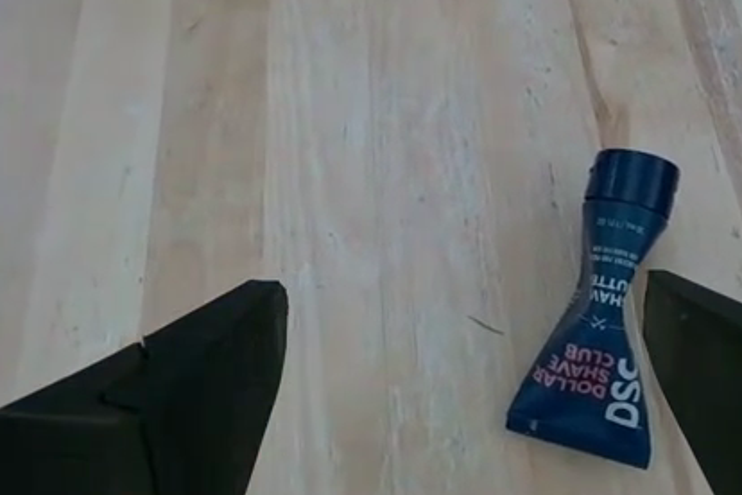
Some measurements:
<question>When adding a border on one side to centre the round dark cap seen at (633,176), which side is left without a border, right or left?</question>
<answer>left</answer>
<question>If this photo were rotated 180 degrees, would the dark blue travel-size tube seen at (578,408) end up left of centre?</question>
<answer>yes</answer>
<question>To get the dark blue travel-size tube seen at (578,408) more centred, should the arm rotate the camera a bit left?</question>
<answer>no</answer>
